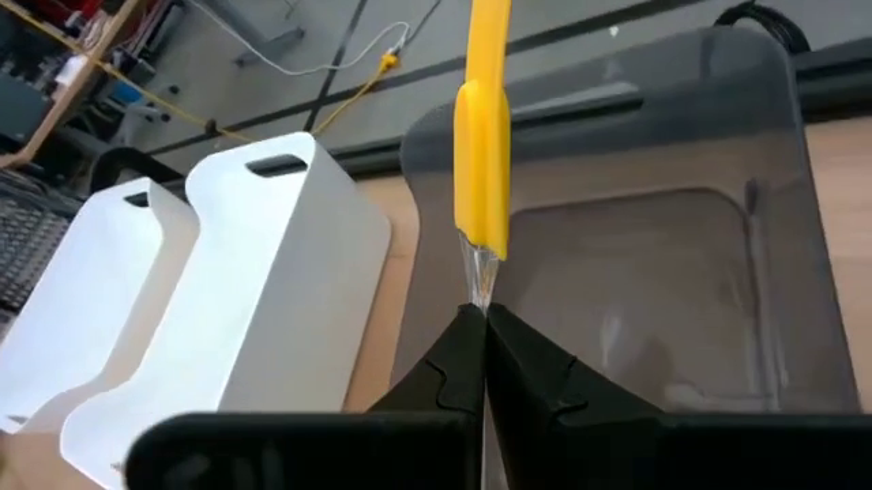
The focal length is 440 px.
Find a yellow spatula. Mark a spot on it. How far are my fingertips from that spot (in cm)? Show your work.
Where the fingertips would meet: at (480, 323), depth ≈ 10.9 cm
Yellow spatula: at (483, 143), depth ≈ 10.5 cm
Forward = object depth - fingertip depth = 10.5 - 10.9 = -0.4 cm
Right of the fingertips ≈ 0.0 cm
Down from the fingertips ≈ -4.3 cm
Distance = sqrt(forward^2 + right^2 + down^2) = sqrt((-0.4)^2 + 0.0^2 + (-4.3)^2) = 4.3 cm
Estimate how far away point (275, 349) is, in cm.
21.2
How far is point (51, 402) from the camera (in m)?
0.284
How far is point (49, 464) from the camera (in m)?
0.403
